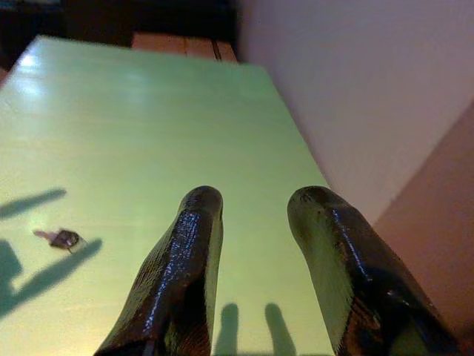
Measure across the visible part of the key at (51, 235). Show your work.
Real size ~ 4.0 cm
Edges: (35, 231), (77, 243)
Size in the image = sqrt((77 - 35)**2 + (243 - 231)**2) = 44 px
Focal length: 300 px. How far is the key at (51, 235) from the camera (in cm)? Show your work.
Distance from the camera = focal length * real size / size in the image = 300 * 4.0 / 44 = 27.3 cm
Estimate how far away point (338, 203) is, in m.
0.082
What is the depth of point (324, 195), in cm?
8.9
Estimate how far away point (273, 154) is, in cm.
42.1
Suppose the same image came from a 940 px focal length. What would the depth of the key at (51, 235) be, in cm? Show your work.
Distance from the camera = focal length * real size / size in the image = 940 * 4.0 / 44 = 85.5 cm
